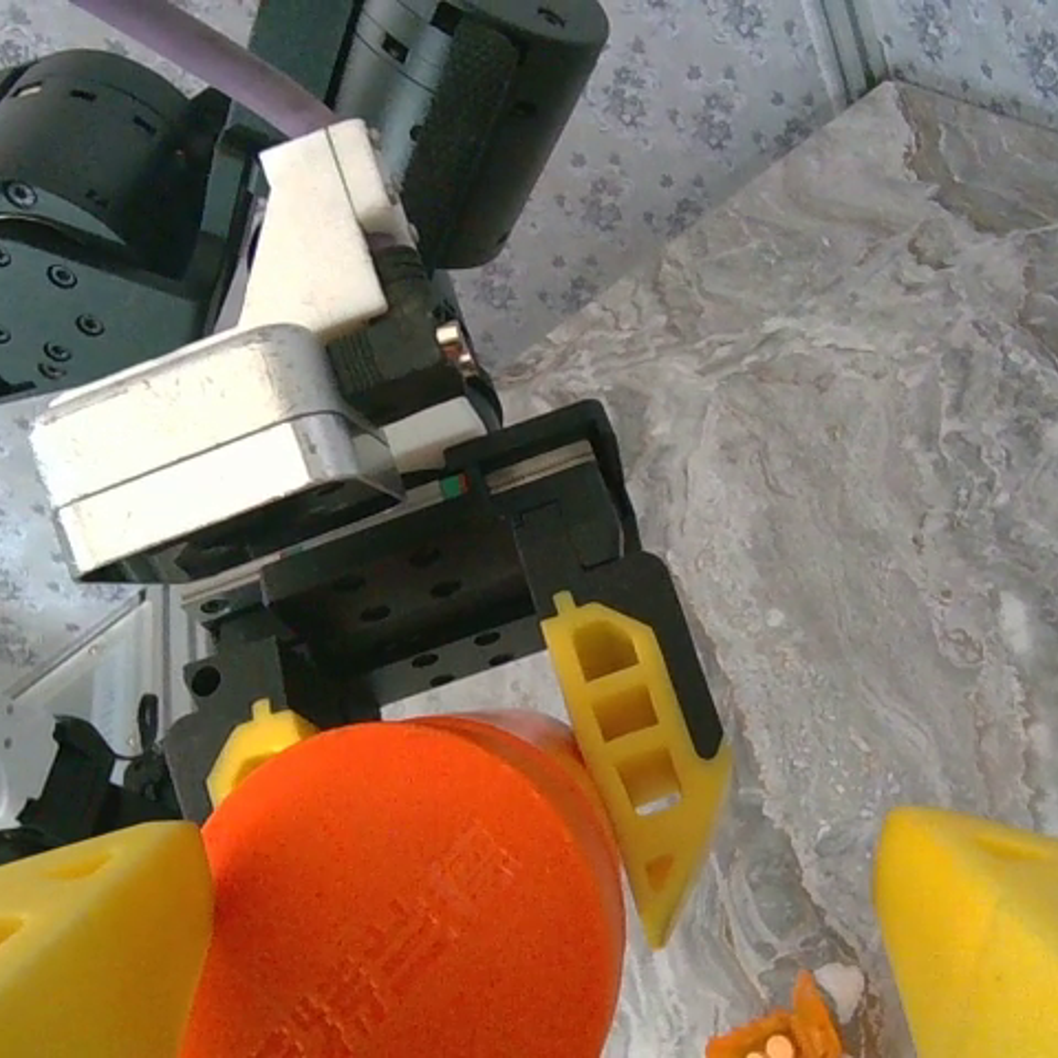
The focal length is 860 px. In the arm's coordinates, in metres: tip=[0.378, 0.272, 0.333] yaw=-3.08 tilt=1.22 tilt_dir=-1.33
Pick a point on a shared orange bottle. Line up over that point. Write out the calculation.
Shared orange bottle: pixel (419, 871)
Going straight down, the gripper lands at: (541, 855)
Error right in the picture ≈ -0.012 m
Error up in the picture ≈ -0.001 m
Picture right, in the arm's axes = (cos(yaw), sin(yaw)) = (cos(-3.08), sin(-3.08)) = (-0.998, -0.062)
Picture up, in the arm's axes = (-sin(yaw), cos(yaw)) = (0.062, -0.998)
Move = error right × picture right + error up × picture up = -0.012 × (-0.998, -0.062) + (-0.001) × (0.062, -0.998) = (0.012, 0.002) m
New position = tip + move = (0.378, 0.272) + (0.012, 0.002) = (0.390, 0.274) m
Length of the move = √(0.012² + 0.002²) = 0.012 m
Lined up to begin with (within 0.02 m)? 0.012 < 0.02, so yes
